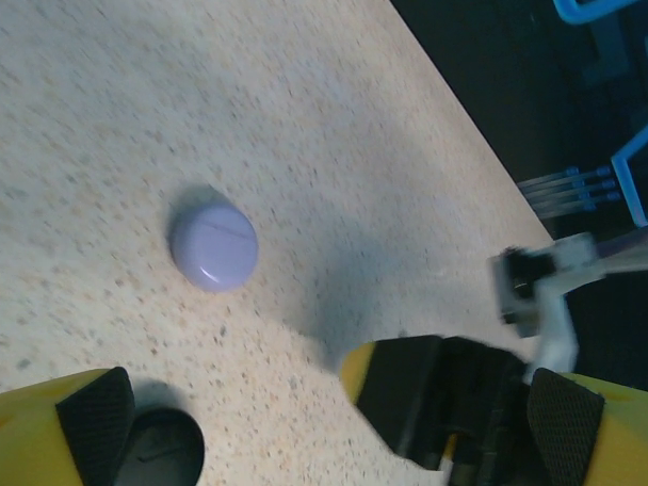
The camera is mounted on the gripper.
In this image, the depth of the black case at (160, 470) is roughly 179 mm.
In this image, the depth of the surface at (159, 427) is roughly 183 mm.
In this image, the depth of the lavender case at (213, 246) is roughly 217 mm.
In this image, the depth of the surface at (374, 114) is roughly 398 mm.
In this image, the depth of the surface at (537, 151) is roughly 630 mm.
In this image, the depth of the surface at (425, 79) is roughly 499 mm.
